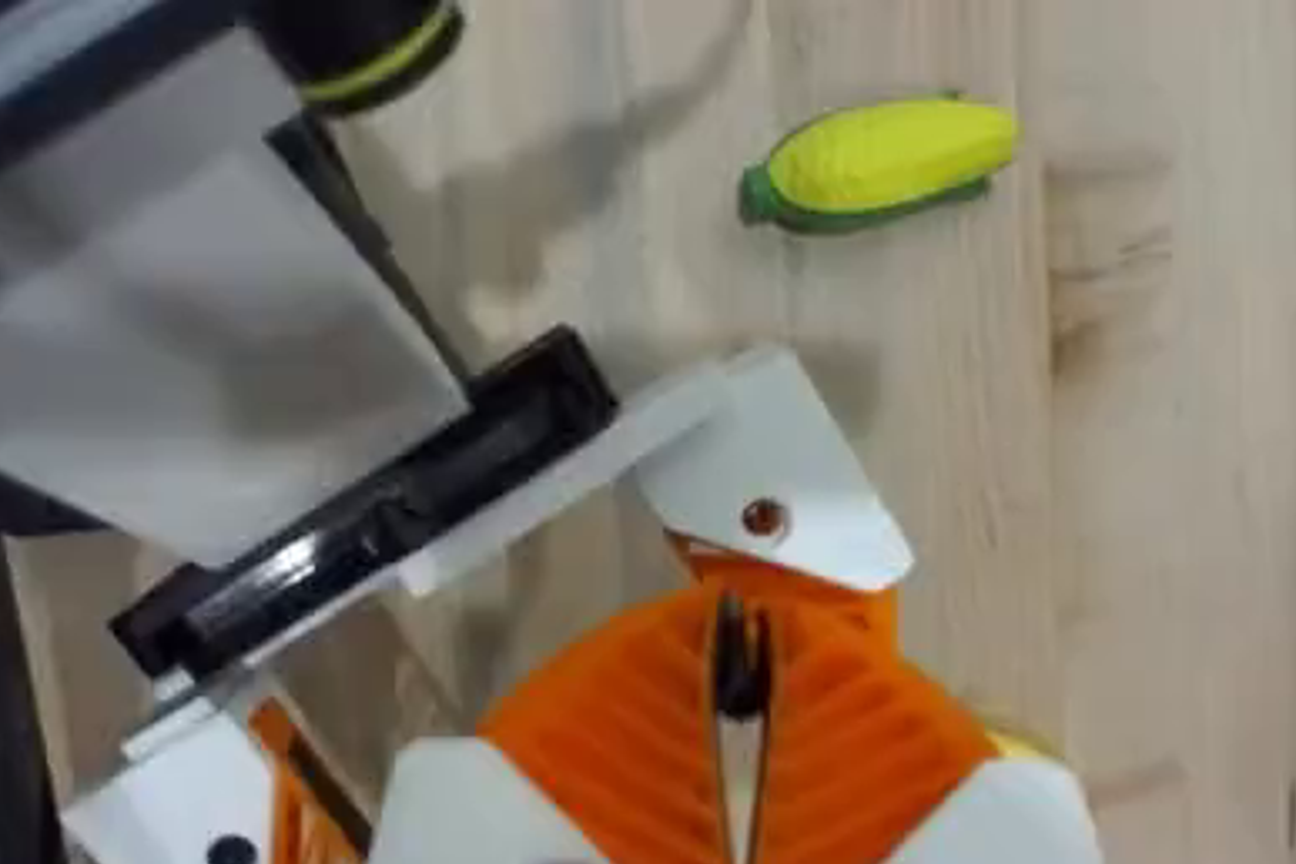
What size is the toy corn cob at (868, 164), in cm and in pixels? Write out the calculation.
True span ≈ 9.2 cm
Opposite edges: (740, 197), (1016, 128)
Apparent span = √((1016 - 740)² + (197 - 128)²) = 284 px
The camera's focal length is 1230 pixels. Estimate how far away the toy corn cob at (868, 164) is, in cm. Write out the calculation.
Distance = focal length · true span / apparent span = 1230 · 9.2 / 284 = 39.8 cm
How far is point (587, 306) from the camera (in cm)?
41.1
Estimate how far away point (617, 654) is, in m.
0.18
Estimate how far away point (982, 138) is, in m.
0.39
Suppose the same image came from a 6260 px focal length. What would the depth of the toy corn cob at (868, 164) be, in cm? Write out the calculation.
Distance = focal length · true span / apparent span = 6260 · 9.2 / 284 = 202.8 cm
